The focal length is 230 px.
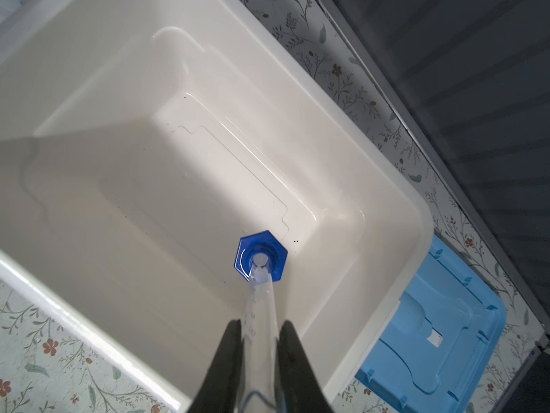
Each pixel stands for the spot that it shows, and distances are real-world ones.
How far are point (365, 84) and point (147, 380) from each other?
45.1cm

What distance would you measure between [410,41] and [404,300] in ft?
1.251

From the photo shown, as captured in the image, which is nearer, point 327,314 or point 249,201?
point 327,314

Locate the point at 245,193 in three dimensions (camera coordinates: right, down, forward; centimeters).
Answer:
(-4.4, -1.7, 33.7)

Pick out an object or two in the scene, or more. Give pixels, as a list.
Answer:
- measuring cylinder (261, 300)

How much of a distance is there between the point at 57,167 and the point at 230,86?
0.625ft

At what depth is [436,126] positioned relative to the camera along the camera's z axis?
1.375 ft

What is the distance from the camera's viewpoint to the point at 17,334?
27.2 cm

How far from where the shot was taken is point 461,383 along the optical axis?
418mm

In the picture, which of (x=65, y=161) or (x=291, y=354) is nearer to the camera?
(x=291, y=354)

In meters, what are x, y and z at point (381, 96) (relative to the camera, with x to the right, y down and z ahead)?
(0.179, -0.175, 0.400)

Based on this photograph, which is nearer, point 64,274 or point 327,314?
point 64,274

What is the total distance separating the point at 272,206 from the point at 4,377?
0.389 m

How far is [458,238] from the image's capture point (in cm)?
43.3

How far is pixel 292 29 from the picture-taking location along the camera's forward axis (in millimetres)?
361

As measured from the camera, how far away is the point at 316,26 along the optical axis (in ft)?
1.218

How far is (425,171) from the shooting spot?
1.373 ft

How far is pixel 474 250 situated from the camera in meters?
0.440
